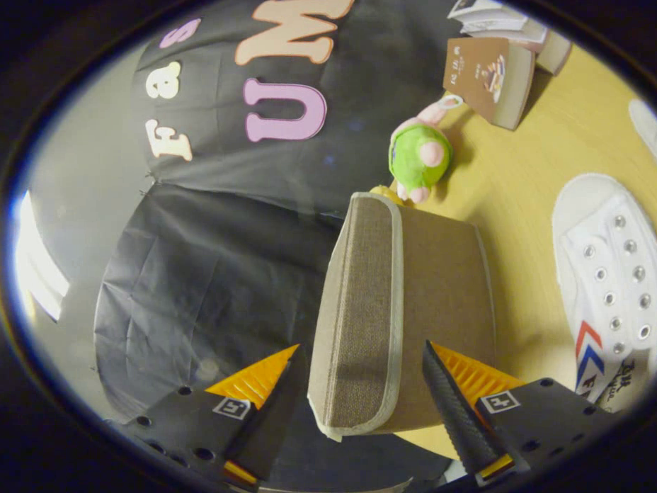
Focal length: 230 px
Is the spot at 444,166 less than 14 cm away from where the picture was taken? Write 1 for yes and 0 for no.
0
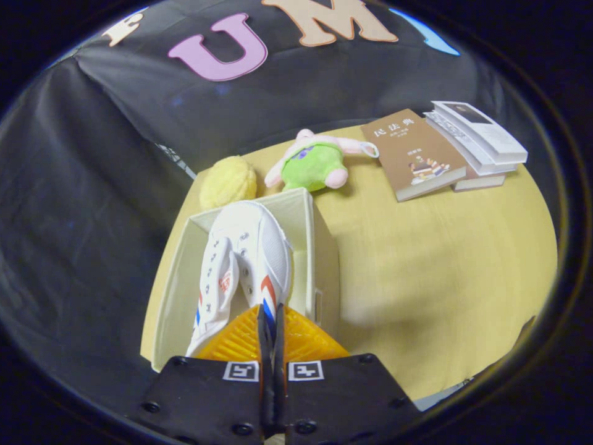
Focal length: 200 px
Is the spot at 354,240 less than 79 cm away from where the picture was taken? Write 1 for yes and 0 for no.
1
